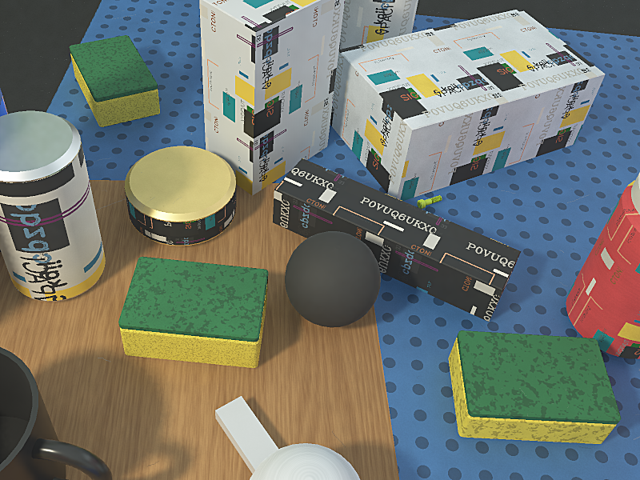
- the bolt at (428,202) z-depth: 598 mm
- range the box at (460,101) to the sponge at (114,80): 301 mm
- depth to the sponge at (114,80): 629 mm
- the spot at (482,430) distance from lens: 450 mm
